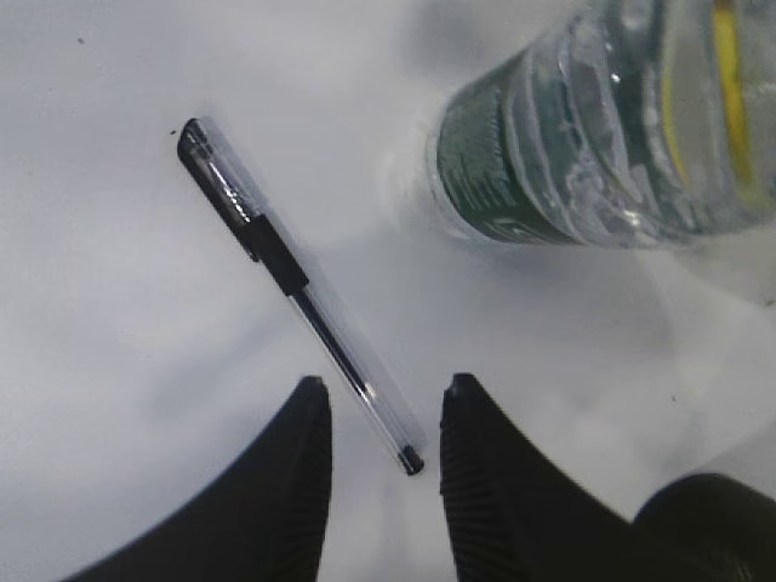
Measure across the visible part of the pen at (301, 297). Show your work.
Physical size ≈ 15.3 cm
Endpoints: (183, 129), (422, 467)
Apparent size = √((422 - 183)² + (467 - 129)²) = 414 px
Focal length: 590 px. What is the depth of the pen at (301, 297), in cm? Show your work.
Depth = focal length × physical size / apparent size = 590 × 15.3 / 414 = 21.8 cm
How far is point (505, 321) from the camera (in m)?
0.244
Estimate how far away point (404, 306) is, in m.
0.233
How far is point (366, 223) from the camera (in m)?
0.228
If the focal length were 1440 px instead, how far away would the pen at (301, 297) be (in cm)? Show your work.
Depth = focal length × physical size / apparent size = 1440 × 15.3 / 414 = 53.2 cm
